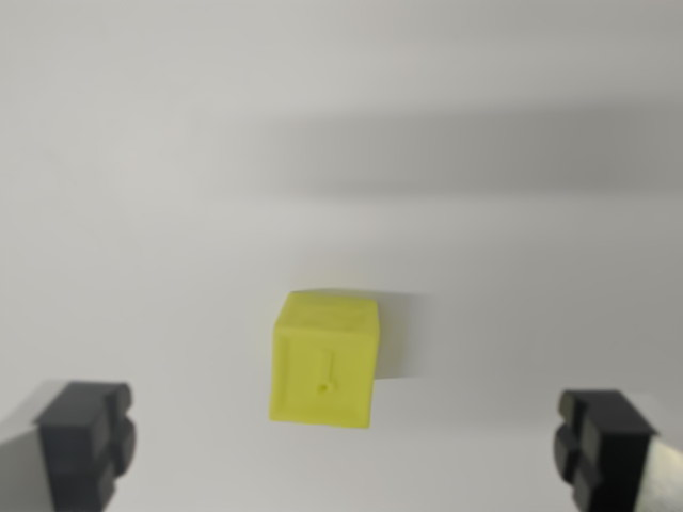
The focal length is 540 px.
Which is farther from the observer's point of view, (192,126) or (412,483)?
(412,483)

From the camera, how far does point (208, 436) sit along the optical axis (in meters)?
0.352

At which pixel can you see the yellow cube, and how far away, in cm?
(323,361), 27.9 cm

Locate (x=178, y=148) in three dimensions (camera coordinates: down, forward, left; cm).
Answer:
(-6.1, 30.2, 9.5)

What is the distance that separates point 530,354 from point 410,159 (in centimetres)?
14.0

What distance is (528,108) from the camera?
0.290m

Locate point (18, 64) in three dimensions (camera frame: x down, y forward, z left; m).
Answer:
(-0.104, 0.292, 0.178)

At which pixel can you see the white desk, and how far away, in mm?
(160, 160), 304 mm

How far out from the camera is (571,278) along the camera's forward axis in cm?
31.5

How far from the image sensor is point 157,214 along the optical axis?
313mm

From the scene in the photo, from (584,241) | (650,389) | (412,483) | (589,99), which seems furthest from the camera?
(412,483)

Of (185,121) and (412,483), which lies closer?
(185,121)

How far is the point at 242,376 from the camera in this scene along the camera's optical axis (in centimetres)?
33.9

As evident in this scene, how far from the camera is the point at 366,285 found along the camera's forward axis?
32.0 cm

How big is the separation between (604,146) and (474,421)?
0.592 ft

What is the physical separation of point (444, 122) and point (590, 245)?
0.360 feet

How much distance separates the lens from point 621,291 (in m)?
0.315

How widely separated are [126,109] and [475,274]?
8.51 inches

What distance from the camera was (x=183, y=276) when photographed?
1.059 feet
